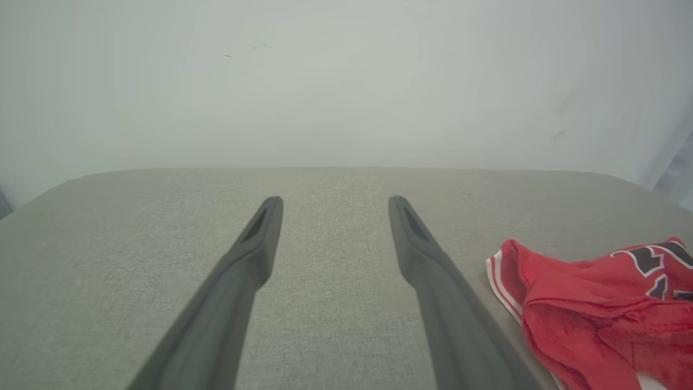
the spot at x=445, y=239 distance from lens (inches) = 12.1
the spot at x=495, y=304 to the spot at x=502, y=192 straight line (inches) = 9.2
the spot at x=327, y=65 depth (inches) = 22.1
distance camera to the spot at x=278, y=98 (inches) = 22.9
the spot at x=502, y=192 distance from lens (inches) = 16.5
